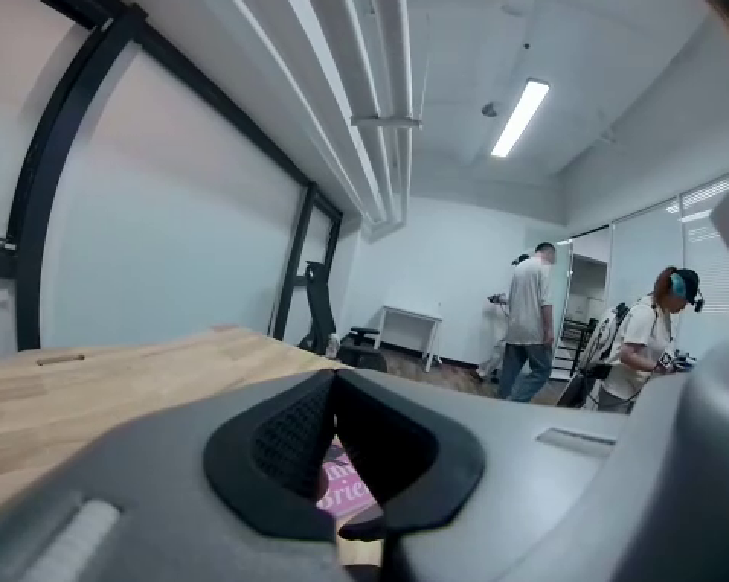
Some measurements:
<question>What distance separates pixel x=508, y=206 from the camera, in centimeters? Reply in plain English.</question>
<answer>Looking through the camera, pixel x=508, y=206 is about 333.4 cm away.</answer>
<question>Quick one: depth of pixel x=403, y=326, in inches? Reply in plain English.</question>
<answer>Relative to the camera, pixel x=403, y=326 sits at a depth of 142.9 in.</answer>
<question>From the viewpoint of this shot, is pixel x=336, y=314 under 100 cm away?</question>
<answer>Nope</answer>
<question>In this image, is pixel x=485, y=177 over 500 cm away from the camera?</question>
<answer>Nope</answer>
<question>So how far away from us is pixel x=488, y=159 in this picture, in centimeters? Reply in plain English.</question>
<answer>Measured from the camera, pixel x=488, y=159 is 314.0 cm away.</answer>
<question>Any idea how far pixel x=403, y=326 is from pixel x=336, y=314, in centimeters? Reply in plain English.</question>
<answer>Between pixel x=403, y=326 and pixel x=336, y=314, the distance is 132.3 cm.</answer>
